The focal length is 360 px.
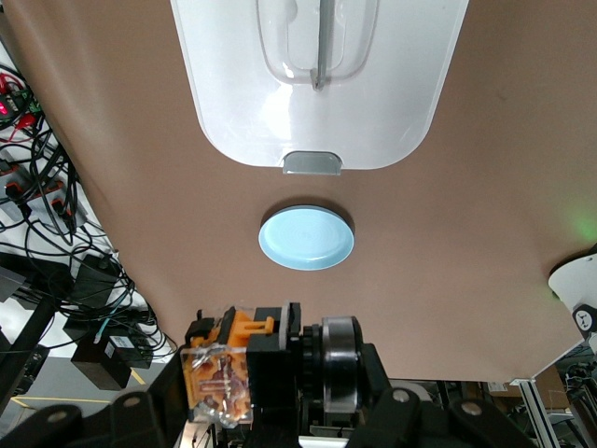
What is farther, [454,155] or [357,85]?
[454,155]

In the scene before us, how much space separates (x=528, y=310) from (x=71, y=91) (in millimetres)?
1055

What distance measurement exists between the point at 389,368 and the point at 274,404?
3.893ft

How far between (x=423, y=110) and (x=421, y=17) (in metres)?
0.085

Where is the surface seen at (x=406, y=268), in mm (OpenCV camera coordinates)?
(231, 94, 788)

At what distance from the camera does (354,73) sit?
32.5cm

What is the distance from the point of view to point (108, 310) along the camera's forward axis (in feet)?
3.169

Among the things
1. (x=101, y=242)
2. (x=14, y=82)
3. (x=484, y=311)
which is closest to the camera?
(x=14, y=82)

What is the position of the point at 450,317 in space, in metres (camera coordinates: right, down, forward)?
(0.389, 0.240, 0.934)

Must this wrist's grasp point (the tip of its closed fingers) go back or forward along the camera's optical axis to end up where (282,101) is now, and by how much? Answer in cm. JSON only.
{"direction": "forward", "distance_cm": 18.4}

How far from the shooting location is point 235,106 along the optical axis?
0.356 m

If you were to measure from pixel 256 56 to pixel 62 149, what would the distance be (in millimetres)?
465

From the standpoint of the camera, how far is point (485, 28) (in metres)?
0.433

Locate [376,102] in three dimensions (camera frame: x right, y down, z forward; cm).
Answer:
(7.2, -11.8, 34.3)

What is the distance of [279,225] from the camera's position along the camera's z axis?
696 millimetres

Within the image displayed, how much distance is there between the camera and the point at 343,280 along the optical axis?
2.734 feet

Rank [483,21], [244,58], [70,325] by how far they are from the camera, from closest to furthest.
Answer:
[244,58], [483,21], [70,325]

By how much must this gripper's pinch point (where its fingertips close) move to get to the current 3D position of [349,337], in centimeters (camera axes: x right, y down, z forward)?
(2.9, -1.7, -2.7)

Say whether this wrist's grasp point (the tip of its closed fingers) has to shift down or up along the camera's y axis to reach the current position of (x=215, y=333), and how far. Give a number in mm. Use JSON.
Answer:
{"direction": "up", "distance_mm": 19}

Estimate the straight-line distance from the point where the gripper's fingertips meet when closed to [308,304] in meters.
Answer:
0.774

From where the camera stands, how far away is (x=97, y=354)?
104.7 centimetres

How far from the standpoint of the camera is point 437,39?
11.89 inches

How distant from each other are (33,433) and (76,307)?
1.042m

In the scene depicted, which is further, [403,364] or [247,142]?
[403,364]

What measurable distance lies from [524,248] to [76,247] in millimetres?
957

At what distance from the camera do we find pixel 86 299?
0.916 metres

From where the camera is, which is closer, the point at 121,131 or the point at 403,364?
the point at 121,131
